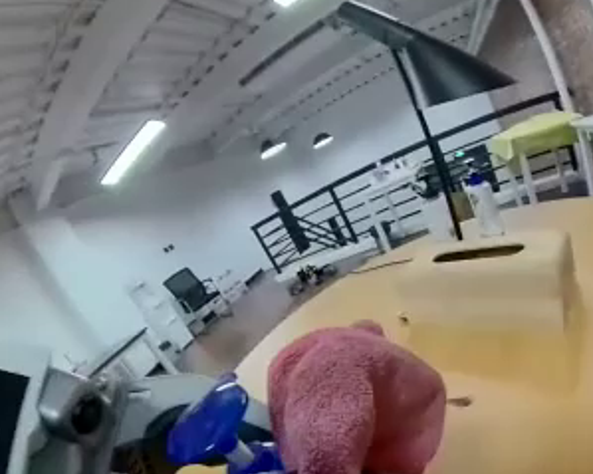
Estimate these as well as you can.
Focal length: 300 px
- is the camera less than 0.04 metres away from the pink-red cloth near (338,425)
Yes or no?
= No.
- Would you say the spot at (492,80) or the spot at (193,125) is farther from the camera?
= spot at (193,125)
- In the actual world, the spot at (492,80) is how far from the pink-red cloth near (338,425)? (in m) Just the number.
= 0.44
- Where along the depth axis is the spot at (314,282), counting from the camera? (in m) Just the number.
= 3.66
